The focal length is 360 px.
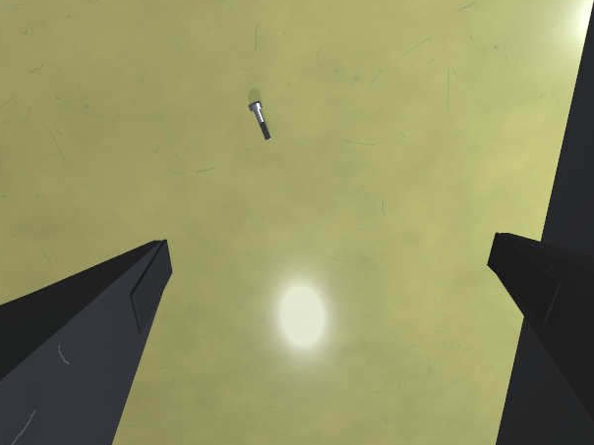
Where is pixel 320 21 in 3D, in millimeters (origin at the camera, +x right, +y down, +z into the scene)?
(13, -109, 196)

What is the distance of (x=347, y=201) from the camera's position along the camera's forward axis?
24.6 centimetres

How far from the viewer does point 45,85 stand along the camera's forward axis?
0.202 m

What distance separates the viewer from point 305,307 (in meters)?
0.286

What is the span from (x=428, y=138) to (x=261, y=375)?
0.781 feet

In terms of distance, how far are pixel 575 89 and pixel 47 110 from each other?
4.087 feet

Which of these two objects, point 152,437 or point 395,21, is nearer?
point 395,21

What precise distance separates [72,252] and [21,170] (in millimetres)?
62

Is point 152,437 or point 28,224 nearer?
point 28,224

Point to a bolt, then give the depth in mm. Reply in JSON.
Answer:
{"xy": [260, 118], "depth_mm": 212}

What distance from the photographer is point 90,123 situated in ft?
0.697

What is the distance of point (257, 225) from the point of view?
25.0 centimetres

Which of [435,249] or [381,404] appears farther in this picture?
[381,404]

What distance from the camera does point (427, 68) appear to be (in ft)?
0.690

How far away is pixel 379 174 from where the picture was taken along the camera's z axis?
9.39 inches

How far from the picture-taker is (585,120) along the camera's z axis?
1.045m

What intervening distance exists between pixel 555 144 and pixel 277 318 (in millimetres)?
229

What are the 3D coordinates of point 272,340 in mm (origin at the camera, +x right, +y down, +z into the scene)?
(-20, 98, 300)
